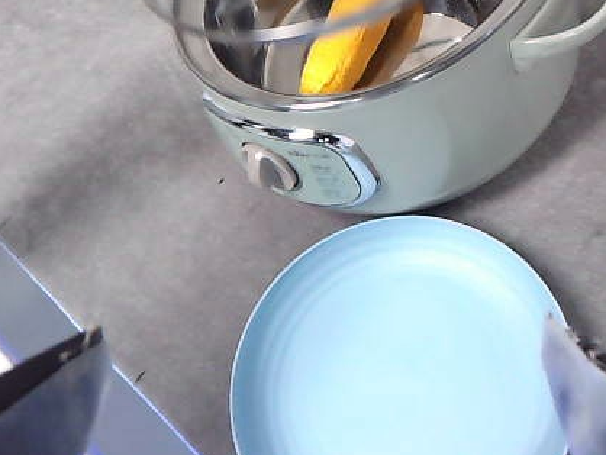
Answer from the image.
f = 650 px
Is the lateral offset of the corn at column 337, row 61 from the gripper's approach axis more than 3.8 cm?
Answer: No.
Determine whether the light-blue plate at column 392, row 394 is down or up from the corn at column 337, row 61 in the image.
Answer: down
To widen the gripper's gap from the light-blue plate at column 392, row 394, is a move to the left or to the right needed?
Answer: left
